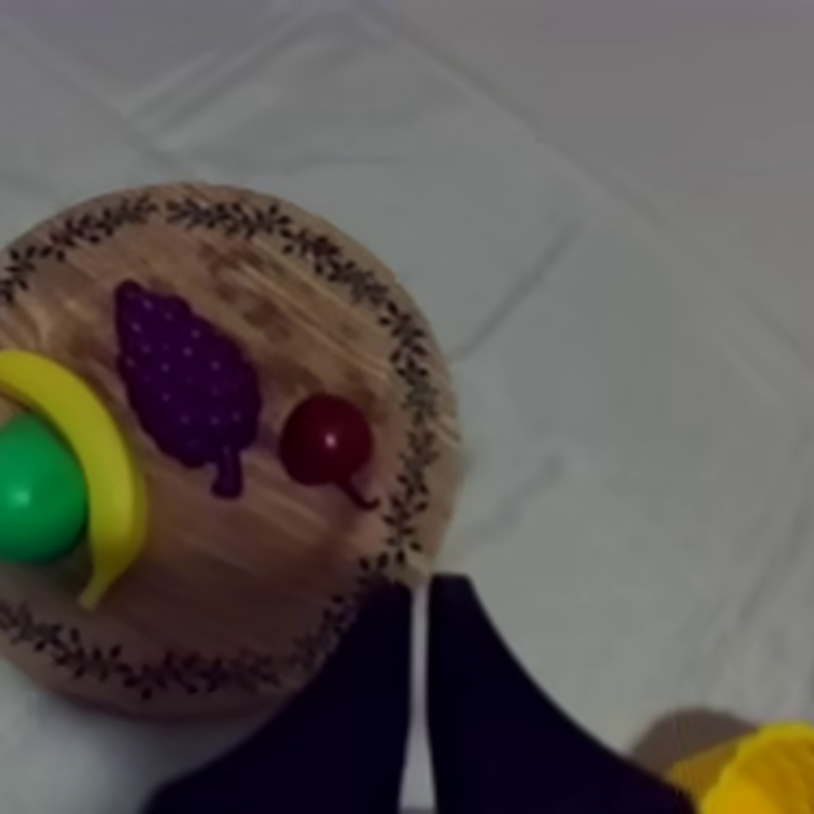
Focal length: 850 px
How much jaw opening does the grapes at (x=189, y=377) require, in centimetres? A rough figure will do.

~7 centimetres

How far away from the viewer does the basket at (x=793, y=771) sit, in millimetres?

~411 millimetres

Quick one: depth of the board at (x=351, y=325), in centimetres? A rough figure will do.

~48 centimetres

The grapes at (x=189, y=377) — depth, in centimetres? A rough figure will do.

~41 centimetres

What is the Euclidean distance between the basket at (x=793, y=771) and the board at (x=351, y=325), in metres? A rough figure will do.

~0.36 metres

